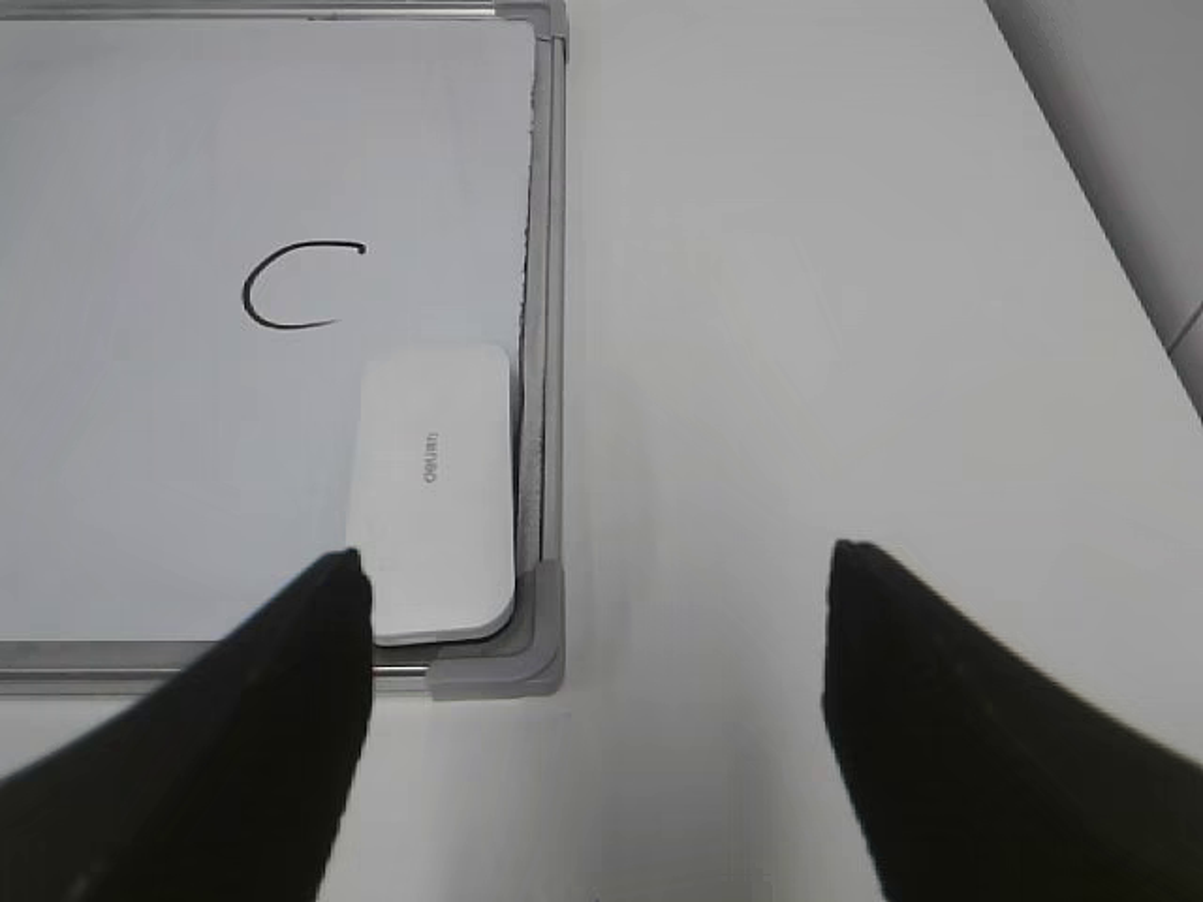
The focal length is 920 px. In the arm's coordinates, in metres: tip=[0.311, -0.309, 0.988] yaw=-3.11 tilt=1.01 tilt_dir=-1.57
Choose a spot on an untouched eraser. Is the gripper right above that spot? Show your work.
Untouched eraser: pixel (433, 480)
Going straight down, the gripper lands at: (563, 859)
Error right in the image ~ -0.052 m
Error up in the image ~ 0.133 m
Image right, in the arm's axes = (cos(yaw), sin(yaw)) = (cos(-3.11), sin(-3.11)) = (-1.000, -0.032)
Image up, in the arm's axes = (-sin(yaw), cos(yaw)) = (0.032, -1.000)
Move = error right * image right + error up * image up = -0.052 * (-1.000, -0.032) + 0.133 * (0.032, -1.000) = (0.056, -0.131) m
New position = tip + move = (0.311, -0.309) + (0.056, -0.131) = (0.367, -0.440) m
Length of the move = sqrt(0.056**2 + (-0.131)**2) = 0.142 m
Lined up (within 0.02 m)? 0.142 >= 0.02, so no
